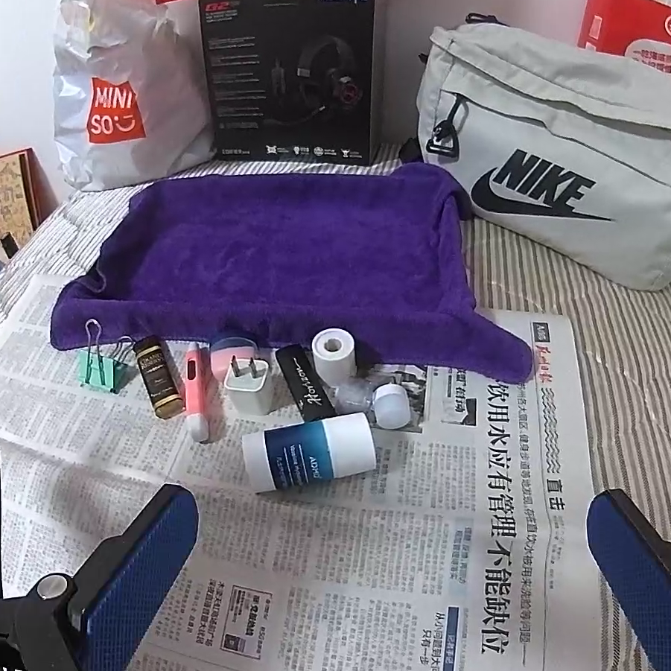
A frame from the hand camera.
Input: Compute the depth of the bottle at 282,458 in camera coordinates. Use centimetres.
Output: About 24.7 centimetres
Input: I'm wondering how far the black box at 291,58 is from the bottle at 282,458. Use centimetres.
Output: About 44.5 centimetres
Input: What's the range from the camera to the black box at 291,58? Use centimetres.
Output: About 43.4 centimetres
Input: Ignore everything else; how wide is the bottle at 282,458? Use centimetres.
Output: About 3.4 centimetres
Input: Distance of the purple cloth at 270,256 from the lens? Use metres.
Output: About 0.407 metres
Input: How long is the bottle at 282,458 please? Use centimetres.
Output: About 7.4 centimetres
